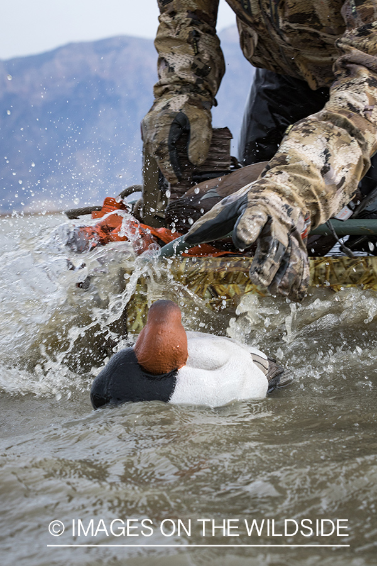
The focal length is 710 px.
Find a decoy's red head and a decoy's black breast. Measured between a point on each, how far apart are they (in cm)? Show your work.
Decoy's red head: at (162, 339), depth ≈ 122.8 cm
Decoy's black breast: at (130, 382), depth ≈ 124.5 cm
Offset across the image ≈ 9.5 cm
Depth offset = 124.5 - 122.8 = 1.7 cm
Distance = sqrt(offset across the image^2 + depth offset^2) = sqrt(9.5^2 + 1.7^2) = 9.7 cm
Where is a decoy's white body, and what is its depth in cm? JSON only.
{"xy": [183, 366], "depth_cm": 125.9}
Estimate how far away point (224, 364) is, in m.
1.29
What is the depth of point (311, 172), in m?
1.35
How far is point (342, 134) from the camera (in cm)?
142.2
